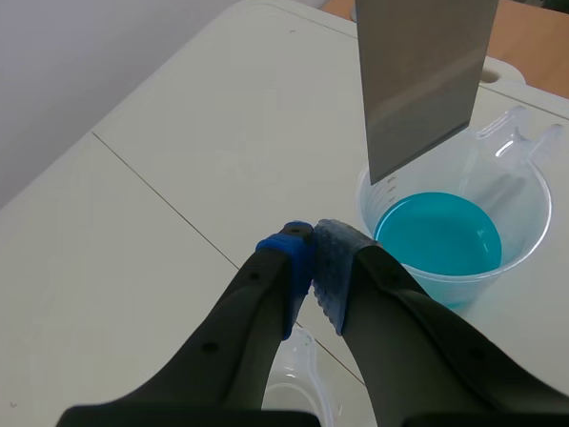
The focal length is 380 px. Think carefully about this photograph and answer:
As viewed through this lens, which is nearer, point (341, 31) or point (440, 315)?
point (440, 315)

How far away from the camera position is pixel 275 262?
9.0 cm

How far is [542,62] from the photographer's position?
0.588m

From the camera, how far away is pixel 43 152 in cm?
54.3

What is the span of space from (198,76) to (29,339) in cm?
31.4

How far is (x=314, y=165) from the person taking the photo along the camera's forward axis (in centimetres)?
33.2

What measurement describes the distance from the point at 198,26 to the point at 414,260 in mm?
548

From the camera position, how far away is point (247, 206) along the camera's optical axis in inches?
12.95

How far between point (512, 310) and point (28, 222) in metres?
0.444

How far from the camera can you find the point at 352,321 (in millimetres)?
94

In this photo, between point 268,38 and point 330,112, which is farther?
point 268,38

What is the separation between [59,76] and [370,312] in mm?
575

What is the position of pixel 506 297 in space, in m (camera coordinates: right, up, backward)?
(0.144, -0.055, -0.242)

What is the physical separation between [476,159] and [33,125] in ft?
1.821

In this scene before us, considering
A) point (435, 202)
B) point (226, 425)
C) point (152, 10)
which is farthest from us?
point (152, 10)

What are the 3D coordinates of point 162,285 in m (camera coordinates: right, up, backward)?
(-0.103, -0.061, -0.312)

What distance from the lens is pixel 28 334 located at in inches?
12.62

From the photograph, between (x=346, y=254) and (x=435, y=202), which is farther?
(x=435, y=202)

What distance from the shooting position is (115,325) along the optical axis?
0.304 m

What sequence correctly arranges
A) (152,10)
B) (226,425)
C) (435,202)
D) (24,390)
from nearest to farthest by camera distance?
(226,425) → (435,202) → (24,390) → (152,10)

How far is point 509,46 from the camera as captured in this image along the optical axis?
0.620 meters

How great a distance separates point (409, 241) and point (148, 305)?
0.212 m

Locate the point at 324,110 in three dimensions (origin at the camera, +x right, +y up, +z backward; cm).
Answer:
(3.8, 9.8, -35.9)
